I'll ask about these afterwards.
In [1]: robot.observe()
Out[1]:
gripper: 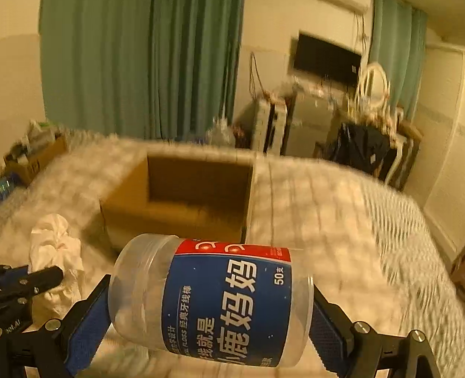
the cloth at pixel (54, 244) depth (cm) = 15.9
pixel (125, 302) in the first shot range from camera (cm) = 8.0
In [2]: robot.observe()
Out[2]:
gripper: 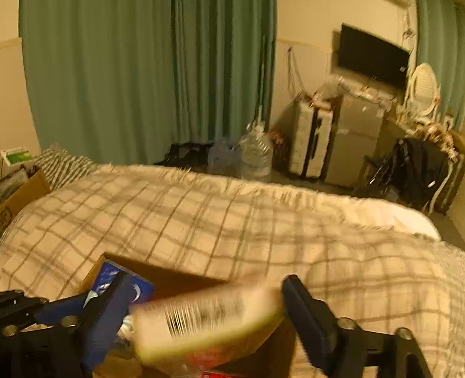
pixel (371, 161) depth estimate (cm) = 134.1
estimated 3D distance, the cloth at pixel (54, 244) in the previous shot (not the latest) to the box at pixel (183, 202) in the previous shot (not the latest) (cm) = 33.6
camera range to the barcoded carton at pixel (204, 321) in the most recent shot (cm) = 8.4
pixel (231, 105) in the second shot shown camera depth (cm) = 212.8
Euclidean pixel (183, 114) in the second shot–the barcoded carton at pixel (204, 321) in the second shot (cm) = 231.3
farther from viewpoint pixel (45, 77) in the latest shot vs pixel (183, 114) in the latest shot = pixel (183, 114) in the latest shot
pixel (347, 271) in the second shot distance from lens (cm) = 28.0
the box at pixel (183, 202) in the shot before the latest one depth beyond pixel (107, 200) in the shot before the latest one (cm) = 17.0
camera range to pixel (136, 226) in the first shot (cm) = 30.6
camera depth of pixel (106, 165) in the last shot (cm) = 57.7
